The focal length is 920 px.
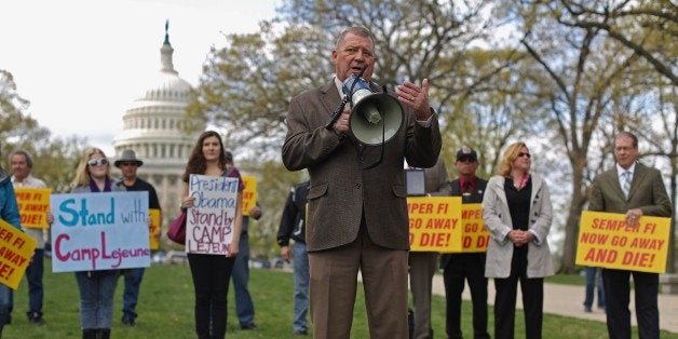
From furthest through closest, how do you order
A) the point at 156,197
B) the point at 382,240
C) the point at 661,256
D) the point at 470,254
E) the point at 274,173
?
the point at 274,173, the point at 156,197, the point at 470,254, the point at 661,256, the point at 382,240

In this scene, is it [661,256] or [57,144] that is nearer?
[661,256]

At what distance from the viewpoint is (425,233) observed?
31.2ft

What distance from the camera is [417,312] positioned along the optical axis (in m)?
9.25

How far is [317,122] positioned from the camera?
4930 millimetres

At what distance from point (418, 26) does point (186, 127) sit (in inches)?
431

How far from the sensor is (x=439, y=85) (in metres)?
31.6

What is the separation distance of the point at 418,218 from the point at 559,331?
2996 mm

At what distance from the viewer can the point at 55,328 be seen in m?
10.9

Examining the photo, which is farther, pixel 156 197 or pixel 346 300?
pixel 156 197

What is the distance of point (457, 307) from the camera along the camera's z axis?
9.98 metres

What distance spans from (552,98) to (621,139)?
75.1 feet

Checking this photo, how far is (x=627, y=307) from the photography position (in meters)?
8.57

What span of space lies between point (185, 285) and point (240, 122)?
14.0 meters

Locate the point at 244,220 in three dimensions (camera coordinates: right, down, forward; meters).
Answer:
(-1.25, 0.68, 12.23)

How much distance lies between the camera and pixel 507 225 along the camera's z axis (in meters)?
8.93

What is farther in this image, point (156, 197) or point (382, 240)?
point (156, 197)

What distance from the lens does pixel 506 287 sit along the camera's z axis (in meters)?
8.90

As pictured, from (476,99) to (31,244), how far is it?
98.1ft

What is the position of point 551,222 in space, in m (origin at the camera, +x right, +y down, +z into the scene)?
(1.99, 0.50, 8.68)

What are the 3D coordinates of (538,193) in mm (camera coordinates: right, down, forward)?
(1950, 238, 9047)

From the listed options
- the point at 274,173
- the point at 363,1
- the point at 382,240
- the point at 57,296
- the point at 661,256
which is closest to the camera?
the point at 382,240

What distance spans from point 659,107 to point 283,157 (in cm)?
3216
